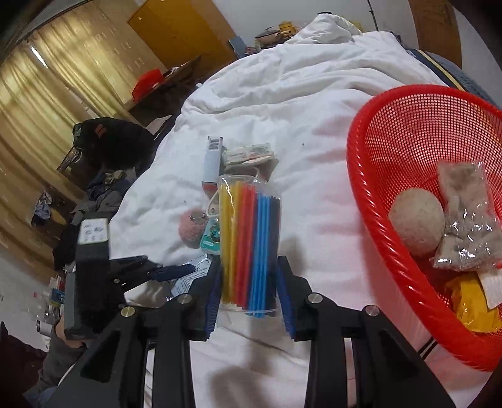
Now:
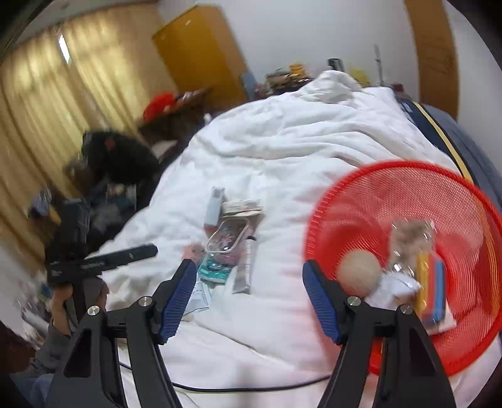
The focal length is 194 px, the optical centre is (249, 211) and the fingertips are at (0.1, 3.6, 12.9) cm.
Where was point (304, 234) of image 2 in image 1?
[338, 171]
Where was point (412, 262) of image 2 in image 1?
[476, 210]
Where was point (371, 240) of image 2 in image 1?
[415, 183]
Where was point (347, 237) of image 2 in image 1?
[388, 177]
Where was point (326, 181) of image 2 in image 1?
[348, 111]
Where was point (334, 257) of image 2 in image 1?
[382, 201]
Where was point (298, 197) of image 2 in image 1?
[318, 130]
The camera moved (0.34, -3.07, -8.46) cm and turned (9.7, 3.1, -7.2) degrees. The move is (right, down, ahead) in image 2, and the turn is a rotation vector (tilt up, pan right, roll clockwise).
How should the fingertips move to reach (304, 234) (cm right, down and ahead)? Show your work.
In image 1: (338, 171)
Lens distortion: too large to triangulate
Estimated depth ≈ 29.1 cm
Right of the camera ≈ 8.5 cm
Down from the camera ≈ 3.6 cm
Offset = (right, down, depth) - fingertips = (8.5, 3.6, 29.1) - (0.1, 3.6, 12.9) = (8.4, 0.0, 16.2) cm
Between the fingers? no
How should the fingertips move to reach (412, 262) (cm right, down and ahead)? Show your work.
In image 1: (476, 210)
Lens distortion: too large to triangulate
Estimated depth ≈ 19.9 cm
Right of the camera ≈ 23.6 cm
Down from the camera ≈ 7.5 cm
Offset = (right, down, depth) - fingertips = (23.6, 7.5, 19.9) - (0.1, 3.6, 12.9) = (23.5, 3.9, 7.0) cm
Between the fingers? no
